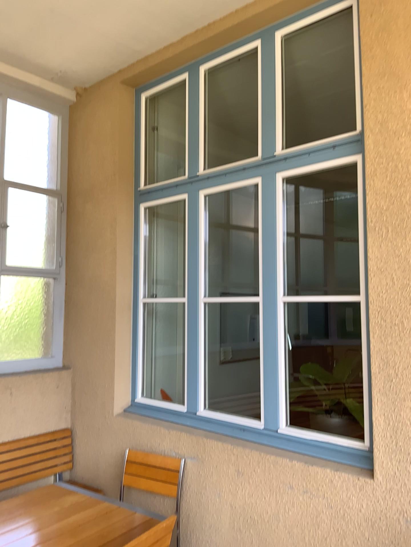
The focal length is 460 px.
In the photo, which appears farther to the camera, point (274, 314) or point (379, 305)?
point (274, 314)

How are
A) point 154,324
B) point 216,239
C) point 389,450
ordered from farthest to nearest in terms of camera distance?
1. point 216,239
2. point 154,324
3. point 389,450

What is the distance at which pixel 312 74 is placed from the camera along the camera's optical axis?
350 cm

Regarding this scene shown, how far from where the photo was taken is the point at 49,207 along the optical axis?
4.09 m

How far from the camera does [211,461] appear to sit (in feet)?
8.92

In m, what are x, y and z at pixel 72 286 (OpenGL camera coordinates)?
(-1.08, -0.15, -3.75)

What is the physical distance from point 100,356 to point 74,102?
2190mm

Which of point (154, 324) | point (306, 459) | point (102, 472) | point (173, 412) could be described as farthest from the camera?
point (154, 324)

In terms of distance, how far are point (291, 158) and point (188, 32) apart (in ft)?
3.83

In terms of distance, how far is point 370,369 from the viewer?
2.11 meters

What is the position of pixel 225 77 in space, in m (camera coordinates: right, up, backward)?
(0.16, 1.50, -3.58)

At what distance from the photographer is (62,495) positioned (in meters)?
2.43

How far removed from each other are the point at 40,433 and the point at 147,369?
0.92 meters

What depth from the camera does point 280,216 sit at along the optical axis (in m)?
2.72

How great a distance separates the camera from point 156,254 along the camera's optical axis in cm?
383

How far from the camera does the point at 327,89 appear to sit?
3701 millimetres

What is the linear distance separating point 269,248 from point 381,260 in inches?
28.3

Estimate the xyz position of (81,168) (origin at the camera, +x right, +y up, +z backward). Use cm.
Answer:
(-103, 83, -382)

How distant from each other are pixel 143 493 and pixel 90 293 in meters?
1.51

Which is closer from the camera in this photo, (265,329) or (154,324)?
(265,329)

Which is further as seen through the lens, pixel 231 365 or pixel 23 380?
pixel 231 365

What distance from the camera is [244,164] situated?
9.39ft

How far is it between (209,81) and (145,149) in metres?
0.76
